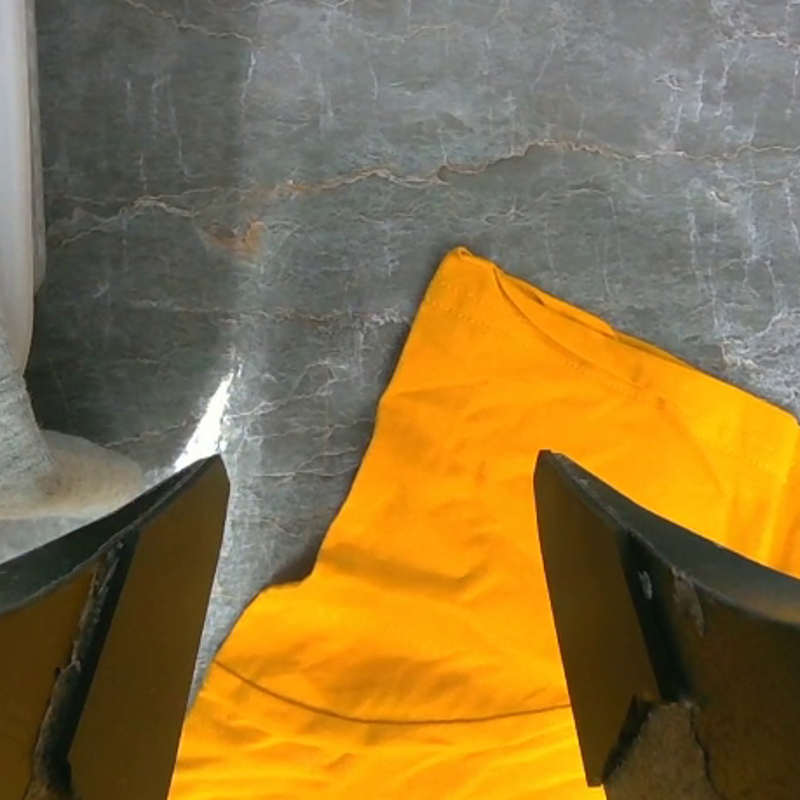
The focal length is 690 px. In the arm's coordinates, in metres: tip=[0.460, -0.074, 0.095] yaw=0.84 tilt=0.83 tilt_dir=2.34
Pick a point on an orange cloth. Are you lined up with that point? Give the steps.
Orange cloth: pixel (398, 677)
Going straight down, the gripper lands at: (364, 430)
Gap right in the picture ≈ 0.011 m
Gap up in the picture ≈ -0.084 m
Picture right, in the arm's axes = (cos(yaw), sin(yaw)) = (cos(0.84), sin(0.84)) = (0.667, 0.745)
Picture up, in the arm's axes = (-sin(yaw), cos(yaw)) = (-0.745, 0.667)
Move = gap right × picture right + gap up × picture up = 0.011 × (0.667, 0.745) + (-0.084) × (-0.745, 0.667) = (0.070, -0.048) m
Target = tip + move = (0.460, -0.074) + (0.070, -0.048) = (0.530, -0.122) m
Length of the move = √(0.070² + (-0.048)²) = 0.085 m
Lined up (within 0.02 m)? 0.085 ≥ 0.02, so no
